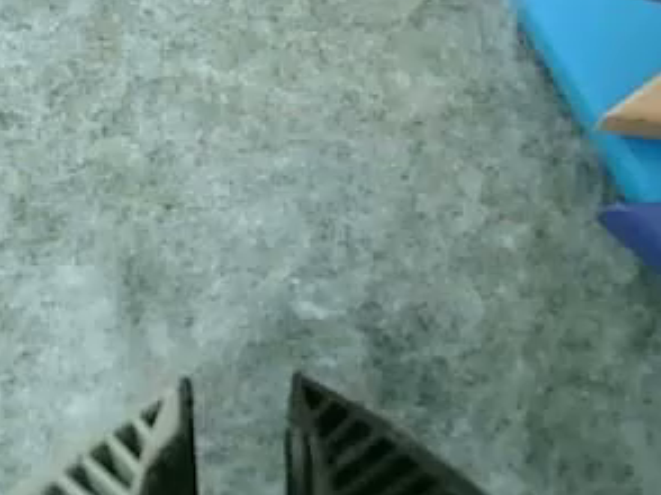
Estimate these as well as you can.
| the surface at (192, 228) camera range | 155 mm |
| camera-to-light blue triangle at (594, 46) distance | 153 mm |
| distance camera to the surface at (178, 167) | 158 mm |
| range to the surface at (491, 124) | 157 mm |
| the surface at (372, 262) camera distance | 152 mm |
